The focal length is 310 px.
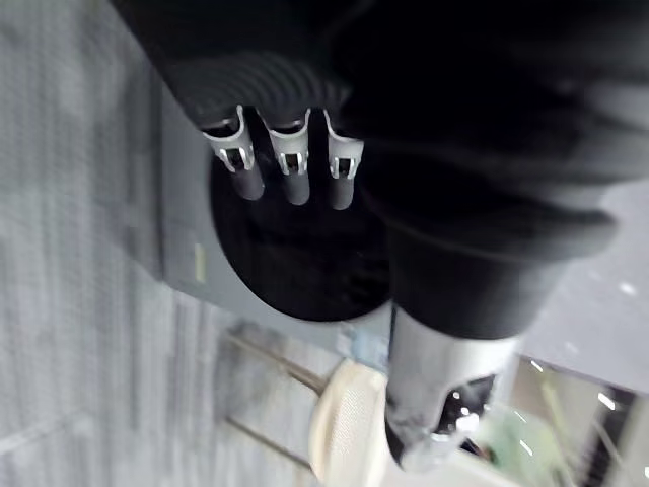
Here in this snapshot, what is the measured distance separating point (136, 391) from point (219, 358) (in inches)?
10.41

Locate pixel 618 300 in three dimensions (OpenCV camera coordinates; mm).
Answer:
(764, 130, 817)

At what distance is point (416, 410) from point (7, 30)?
0.735 metres

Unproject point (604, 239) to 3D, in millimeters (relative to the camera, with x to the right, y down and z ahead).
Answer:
(90, -4, 101)

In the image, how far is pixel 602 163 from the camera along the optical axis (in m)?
0.085

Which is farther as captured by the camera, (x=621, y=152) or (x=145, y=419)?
(x=145, y=419)

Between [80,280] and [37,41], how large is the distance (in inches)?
16.45

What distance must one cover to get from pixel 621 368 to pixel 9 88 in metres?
1.459

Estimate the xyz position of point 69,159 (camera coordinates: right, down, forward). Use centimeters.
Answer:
(-47.6, -16.8, 55.9)

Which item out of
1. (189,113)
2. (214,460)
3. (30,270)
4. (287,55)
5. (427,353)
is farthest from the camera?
(214,460)

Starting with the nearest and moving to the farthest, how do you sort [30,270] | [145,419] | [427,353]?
[427,353] < [30,270] < [145,419]

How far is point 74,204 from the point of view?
582mm

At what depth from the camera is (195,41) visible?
5.8 cm

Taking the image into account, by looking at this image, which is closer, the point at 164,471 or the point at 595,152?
the point at 595,152

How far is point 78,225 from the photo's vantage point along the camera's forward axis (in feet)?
1.950

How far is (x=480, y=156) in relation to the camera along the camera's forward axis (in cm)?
9.0

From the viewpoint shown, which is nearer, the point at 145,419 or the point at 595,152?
the point at 595,152

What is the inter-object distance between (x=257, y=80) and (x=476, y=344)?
127 millimetres

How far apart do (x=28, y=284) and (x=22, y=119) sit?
0.917 feet

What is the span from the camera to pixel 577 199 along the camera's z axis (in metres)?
0.094

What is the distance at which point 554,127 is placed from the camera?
8.0 cm

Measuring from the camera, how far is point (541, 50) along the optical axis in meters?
0.069

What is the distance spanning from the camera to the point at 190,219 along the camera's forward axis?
686 mm
